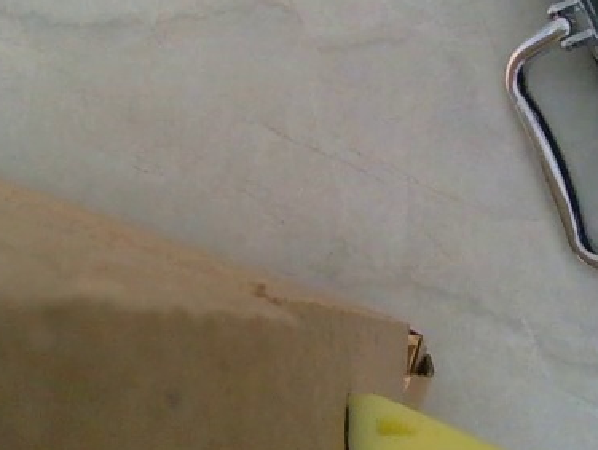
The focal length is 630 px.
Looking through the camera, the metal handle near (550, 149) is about 26 cm away.
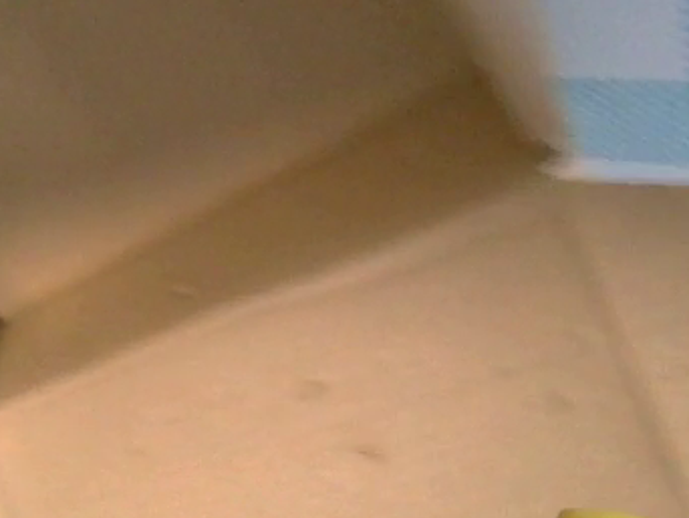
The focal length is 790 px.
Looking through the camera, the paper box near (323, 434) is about 29 cm away.
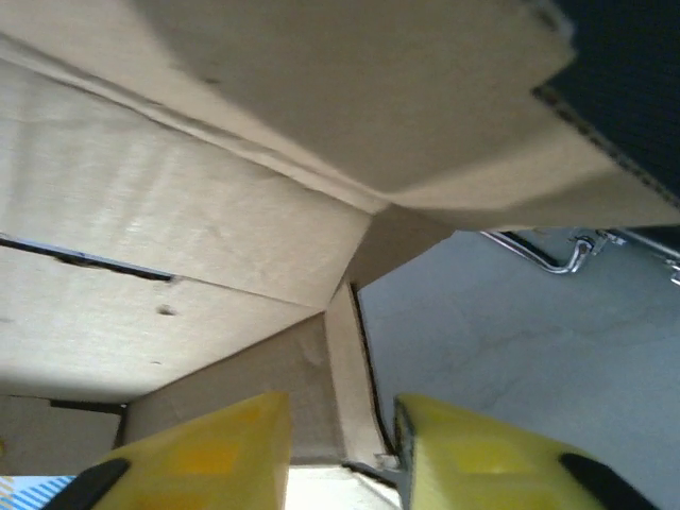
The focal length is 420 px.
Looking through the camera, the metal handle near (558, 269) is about 27 cm away.
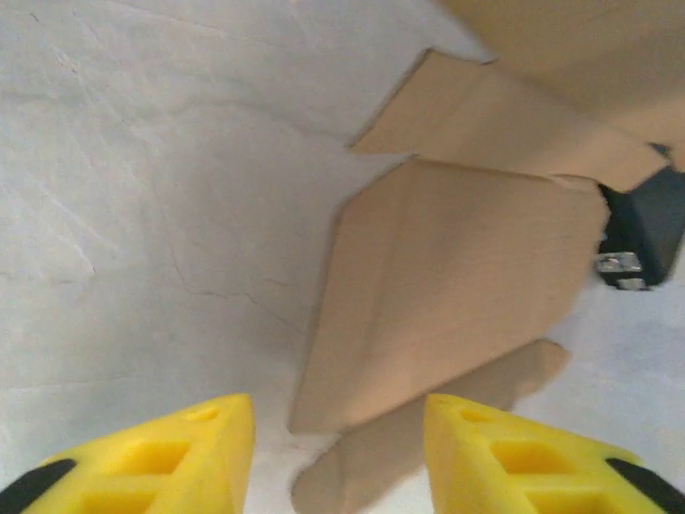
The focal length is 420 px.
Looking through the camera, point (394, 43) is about 33 cm away.
